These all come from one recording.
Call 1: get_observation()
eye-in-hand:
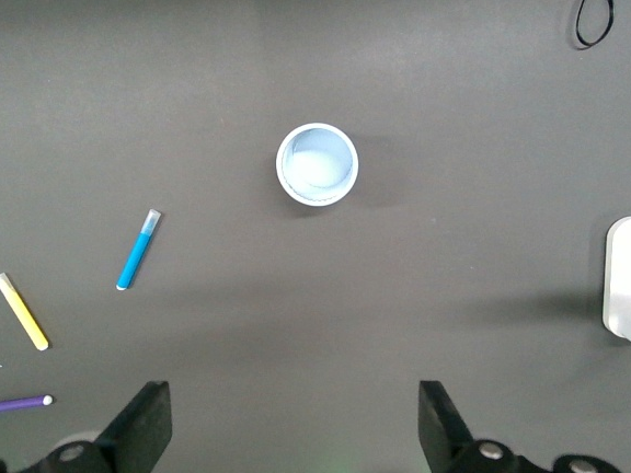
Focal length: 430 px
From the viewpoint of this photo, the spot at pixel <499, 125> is 0.539 meters away.
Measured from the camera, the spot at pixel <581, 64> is 0.516 meters away.
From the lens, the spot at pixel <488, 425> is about 0.636 meters away.
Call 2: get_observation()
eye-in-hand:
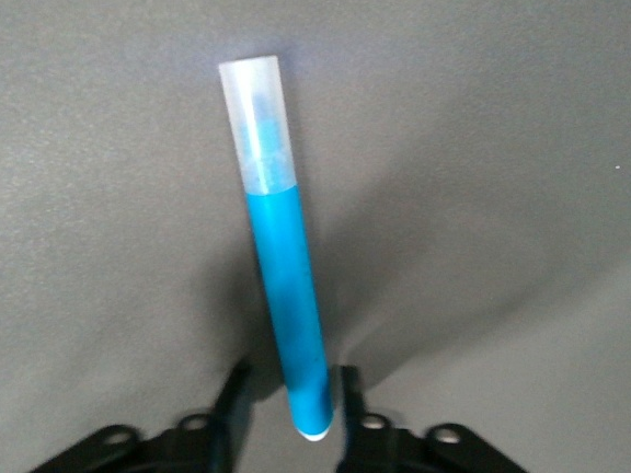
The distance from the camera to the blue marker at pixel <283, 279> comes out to 0.129 meters.
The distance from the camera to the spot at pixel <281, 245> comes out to 0.125 meters.
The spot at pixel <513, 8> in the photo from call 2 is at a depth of 0.120 meters.
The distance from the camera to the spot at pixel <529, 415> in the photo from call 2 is 0.183 meters.
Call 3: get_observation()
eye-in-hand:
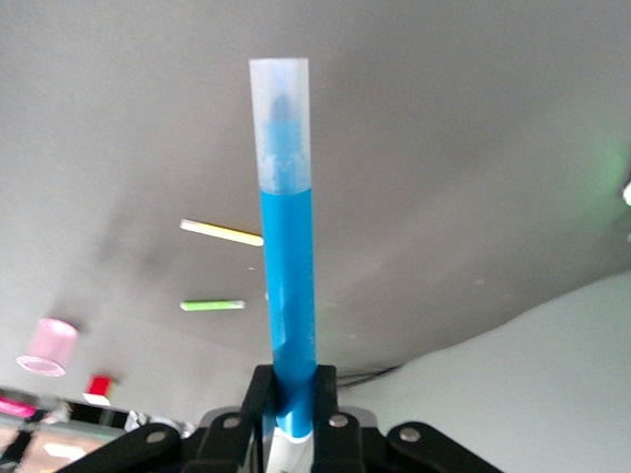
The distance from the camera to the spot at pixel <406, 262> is 0.750 meters.
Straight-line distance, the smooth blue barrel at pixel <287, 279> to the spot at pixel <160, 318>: 0.899 meters.
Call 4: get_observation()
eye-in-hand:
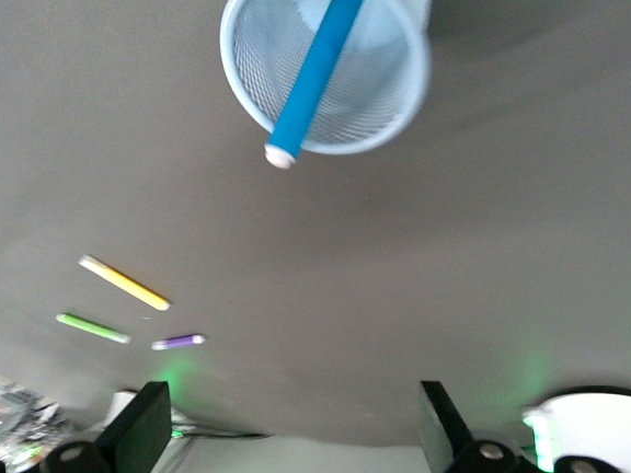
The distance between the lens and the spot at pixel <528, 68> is 0.256 meters.
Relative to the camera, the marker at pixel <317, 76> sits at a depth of 0.202 meters.
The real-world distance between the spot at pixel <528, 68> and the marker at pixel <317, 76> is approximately 0.141 meters.
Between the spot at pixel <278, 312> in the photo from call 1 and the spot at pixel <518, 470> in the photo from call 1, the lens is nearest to the spot at pixel <518, 470> in the photo from call 1.
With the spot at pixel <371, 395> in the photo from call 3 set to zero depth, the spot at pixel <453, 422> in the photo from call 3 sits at -0.216 meters.
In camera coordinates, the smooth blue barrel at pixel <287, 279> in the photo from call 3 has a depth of 0.138 meters.
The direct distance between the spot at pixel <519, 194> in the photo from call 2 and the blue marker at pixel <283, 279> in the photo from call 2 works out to 0.084 meters.
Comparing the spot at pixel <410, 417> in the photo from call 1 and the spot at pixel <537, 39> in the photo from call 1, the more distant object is the spot at pixel <410, 417> in the photo from call 1.
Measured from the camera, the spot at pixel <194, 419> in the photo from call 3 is 1.591 meters away.
